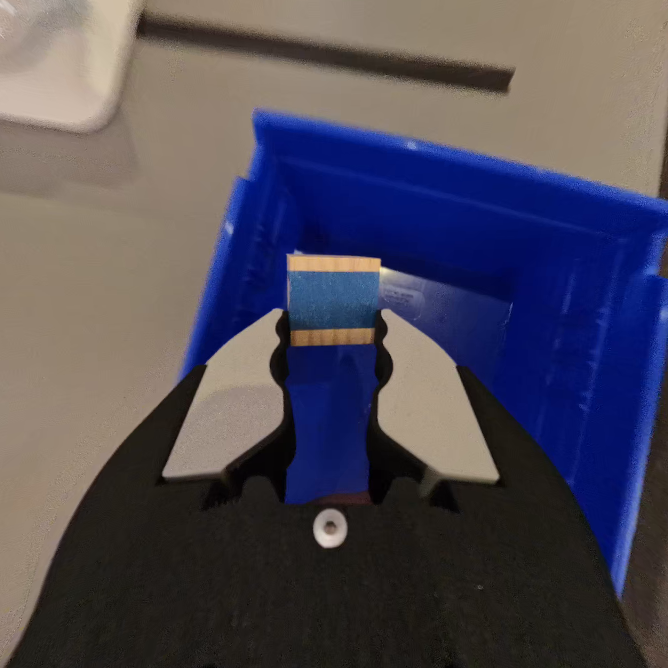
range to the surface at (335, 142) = 14.0 centimetres
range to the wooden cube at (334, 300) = 12.2 centimetres
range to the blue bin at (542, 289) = 19.8 centimetres
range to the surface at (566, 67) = 24.4 centimetres
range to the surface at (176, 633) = 3.8 centimetres
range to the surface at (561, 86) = 24.3 centimetres
